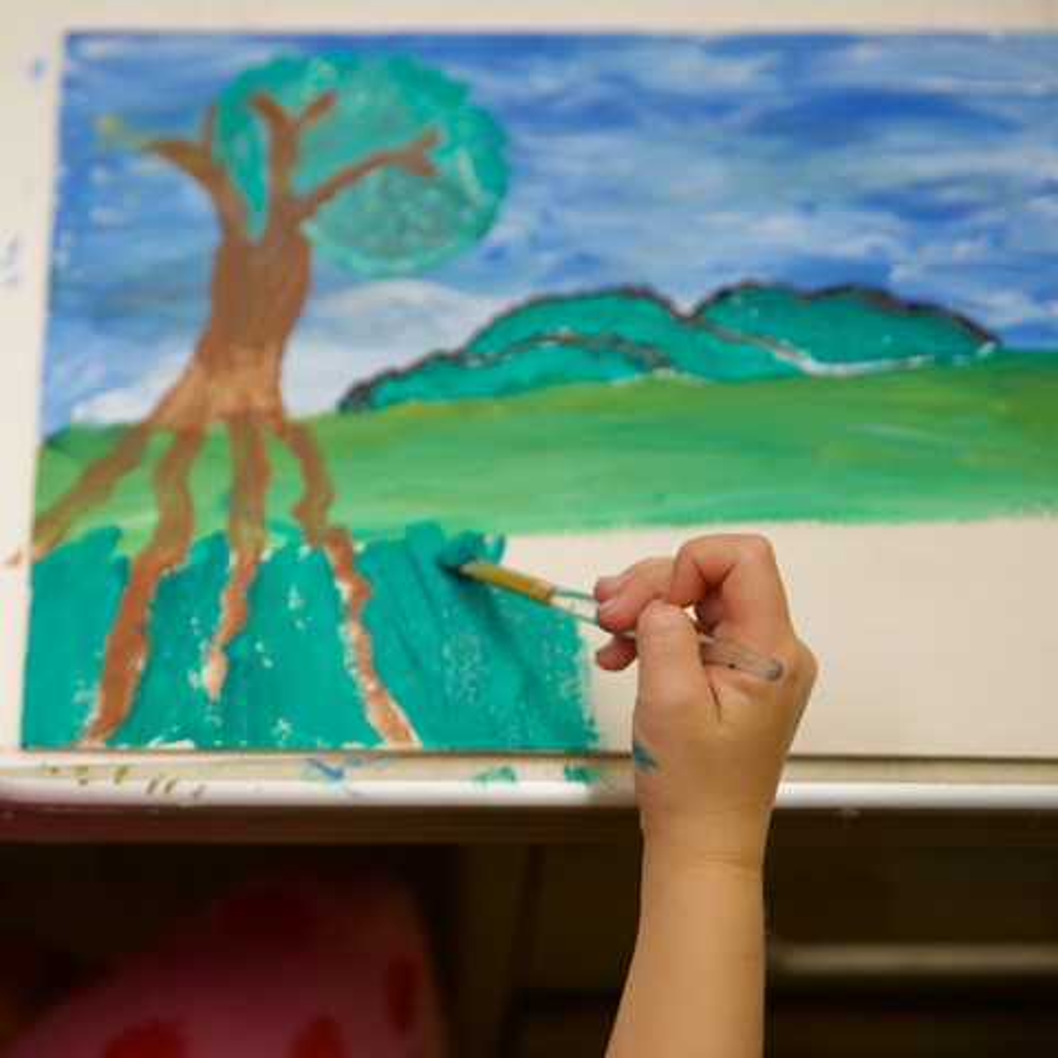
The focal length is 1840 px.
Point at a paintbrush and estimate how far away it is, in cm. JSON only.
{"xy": [591, 609], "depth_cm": 63.4}
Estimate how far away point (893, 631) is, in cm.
63.8
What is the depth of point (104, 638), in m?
0.638
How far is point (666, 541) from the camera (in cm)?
65.0
